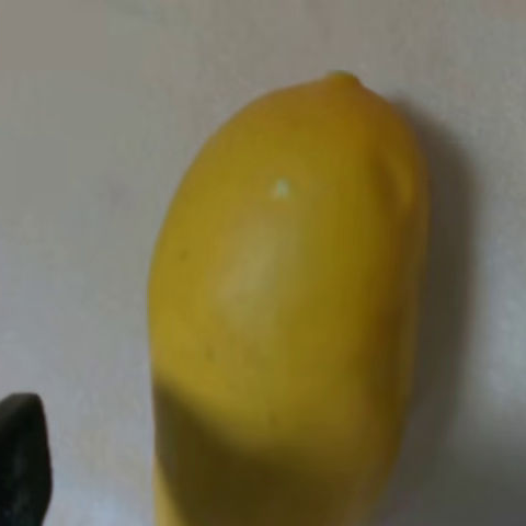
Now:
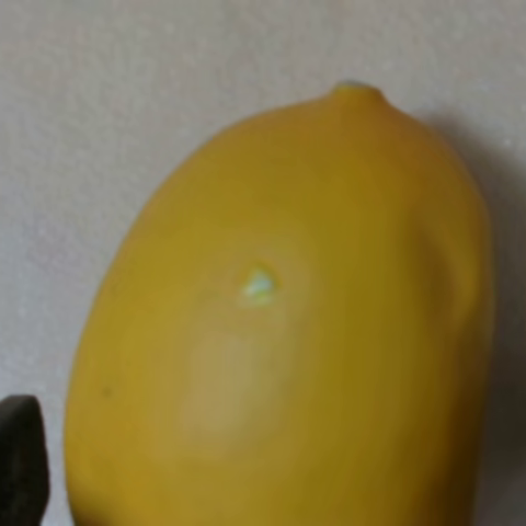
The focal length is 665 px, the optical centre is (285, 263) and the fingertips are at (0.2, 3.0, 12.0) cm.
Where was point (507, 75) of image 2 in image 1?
[442, 72]
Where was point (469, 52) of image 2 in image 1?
[416, 55]
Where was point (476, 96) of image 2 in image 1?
[421, 87]
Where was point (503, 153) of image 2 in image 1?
[440, 126]
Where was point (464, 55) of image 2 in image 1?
[413, 58]
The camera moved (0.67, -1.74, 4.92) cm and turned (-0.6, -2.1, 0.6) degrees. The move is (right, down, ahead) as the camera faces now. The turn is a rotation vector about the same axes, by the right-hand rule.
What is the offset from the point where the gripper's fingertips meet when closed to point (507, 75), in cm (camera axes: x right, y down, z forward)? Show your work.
Match in image 1: (442, 72)
Lens distortion: small
With the camera's turn undone = (442, 72) rotated by (0.6, 2.1, -0.6) degrees = (466, 61)
Shift in x = 466 − 507 = -41 px
Pixels from centre = 466 − 285 = 181 px
Depth = (focal length × move right − pixels from centre × move ahead) / shift = (665 × 0.67 − 181 × 4.92) / (-41) = (445.55 − 890.52) / (-41) = -444.97 / (-41) = 10.9 cm
Right of the camera = (x − centre x) × depth / focal length = (507 − 285) × 10.9 / 665 = 3.6 cm
Down from the camera = (y − centre y) × depth / focal length = (75 − 263) × 10.9 / 665 = -3.1 cm
Offset = (right, down, depth) − fingertips = (3.6, -3.1, 10.9) − (0.2, 3.0, 12.0) = (3.4, -6.1, -1.1) cm
If I closed now, would that point be between the fingertips? no
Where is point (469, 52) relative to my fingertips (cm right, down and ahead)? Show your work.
Match in image 1: (416, 55)
Lens distortion: small
With the camera's turn undone = (416, 55) rotated by (0.6, 2.1, -0.6) degrees = (440, 44)
Shift in x = 440 − 469 = -29 px
Pixels from centre = 440 − 285 = 155 px
Depth = (focal length × move right − pixels from centre × move ahead) / shift = (665 × 0.67 − 155 × 4.92) / (-29) = (445.55 − 762.6) / (-29) = -317.05 / (-29) = 10.9 cm
Right of the camera = (x − centre x) × depth / focal length = (469 − 285) × 10.9 / 665 = 3.0 cm
Down from the camera = (y − centre y) × depth / focal length = (52 − 263) × 10.9 / 665 = -3.5 cm
Offset = (right, down, depth) − fingertips = (3.0, -3.5, 10.9) − (0.2, 3.0, 12.0) = (2.8, -6.5, -1.1) cm
If I closed now, would that point be between the fingertips? no
